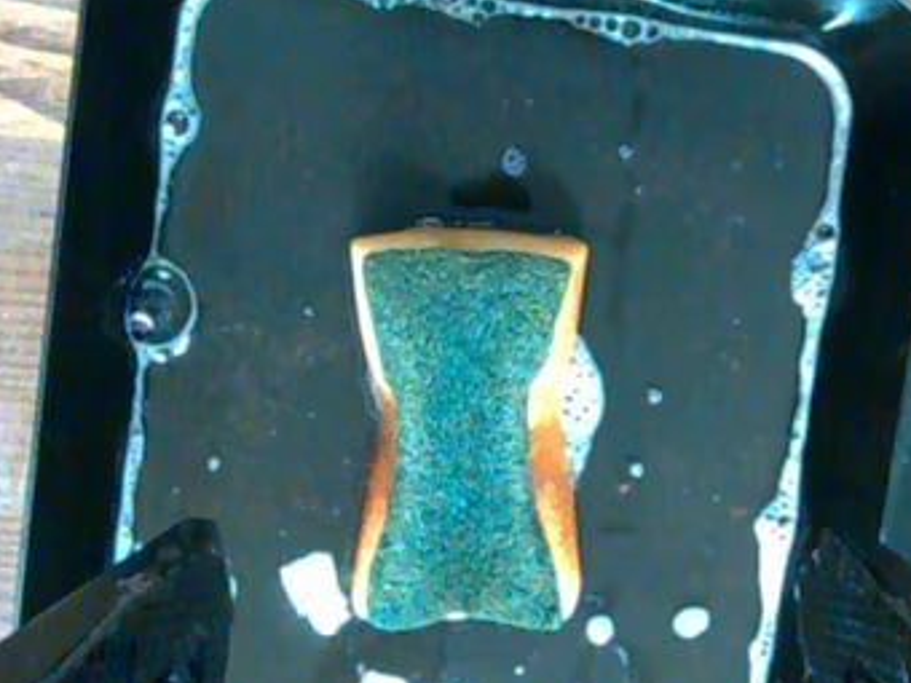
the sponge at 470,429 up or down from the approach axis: down
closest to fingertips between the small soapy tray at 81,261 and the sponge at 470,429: sponge
